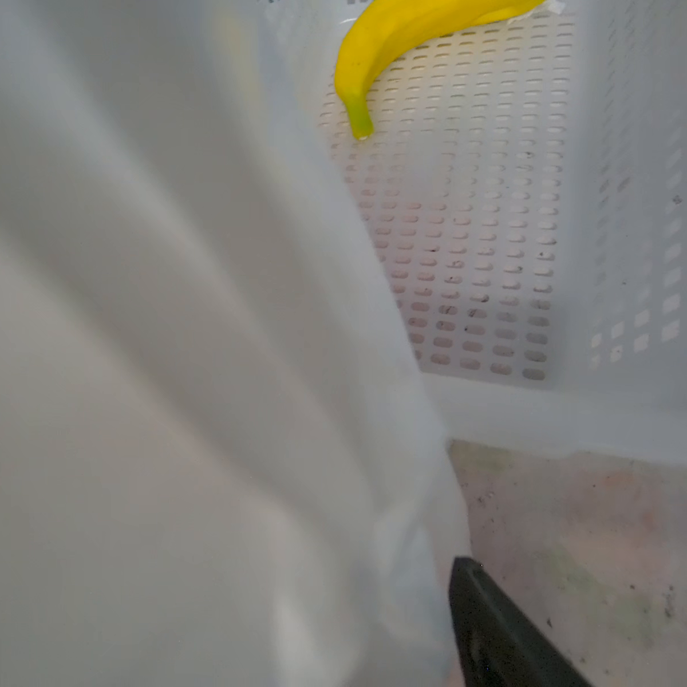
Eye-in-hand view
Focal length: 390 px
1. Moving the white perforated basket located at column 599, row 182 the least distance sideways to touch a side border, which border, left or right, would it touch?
right
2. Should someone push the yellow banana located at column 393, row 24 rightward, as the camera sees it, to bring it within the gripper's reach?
no
